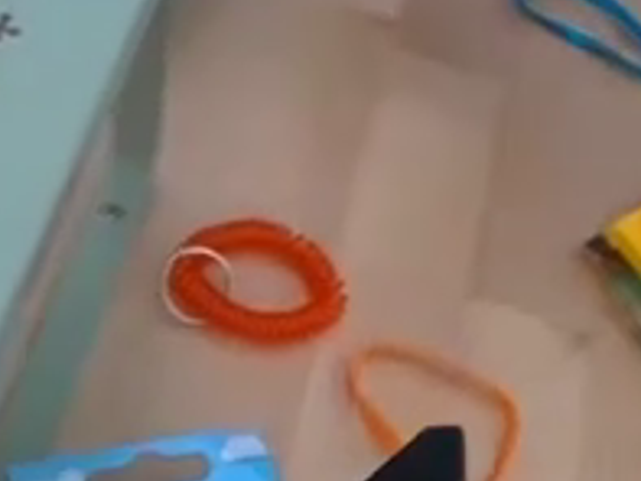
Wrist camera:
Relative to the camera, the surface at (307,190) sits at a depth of 0.38 m.
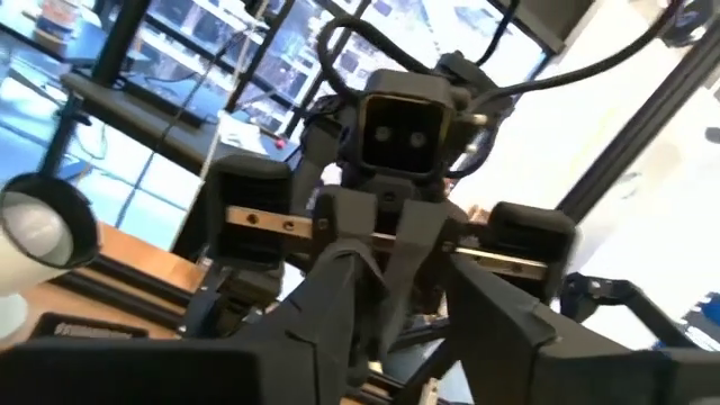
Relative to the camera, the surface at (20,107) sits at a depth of 2.21 m.
